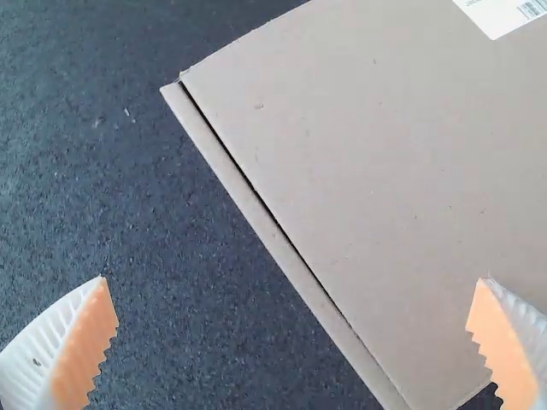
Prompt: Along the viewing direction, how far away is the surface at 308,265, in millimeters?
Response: Maybe 126 millimeters.

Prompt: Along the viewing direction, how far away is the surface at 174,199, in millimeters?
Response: Maybe 220 millimeters.

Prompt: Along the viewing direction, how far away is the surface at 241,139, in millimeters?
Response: Maybe 131 millimeters.

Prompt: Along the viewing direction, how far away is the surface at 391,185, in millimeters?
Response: Maybe 128 millimeters.

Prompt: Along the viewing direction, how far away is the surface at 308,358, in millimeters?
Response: Maybe 200 millimeters.

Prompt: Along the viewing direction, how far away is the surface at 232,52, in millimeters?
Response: Maybe 136 millimeters.

